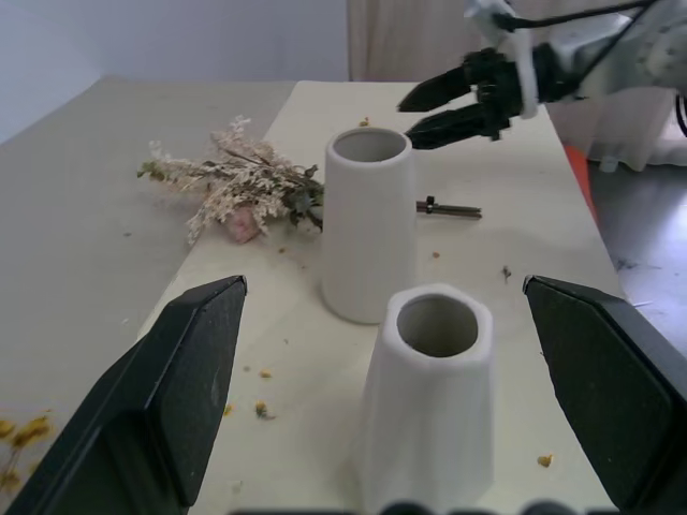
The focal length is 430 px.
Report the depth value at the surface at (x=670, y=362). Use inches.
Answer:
approx. 2.5 in
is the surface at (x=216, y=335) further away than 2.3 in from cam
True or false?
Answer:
true
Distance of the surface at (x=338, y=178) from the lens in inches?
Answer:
approx. 10.3 in
